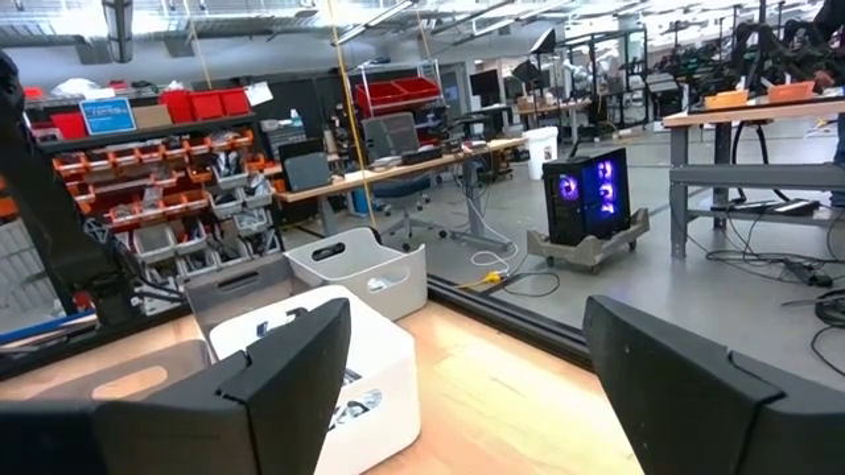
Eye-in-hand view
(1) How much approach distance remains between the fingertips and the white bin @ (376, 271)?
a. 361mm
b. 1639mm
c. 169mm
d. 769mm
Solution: a.
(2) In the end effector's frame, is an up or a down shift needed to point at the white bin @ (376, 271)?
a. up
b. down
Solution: b.
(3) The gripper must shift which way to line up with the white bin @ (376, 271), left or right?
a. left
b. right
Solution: a.
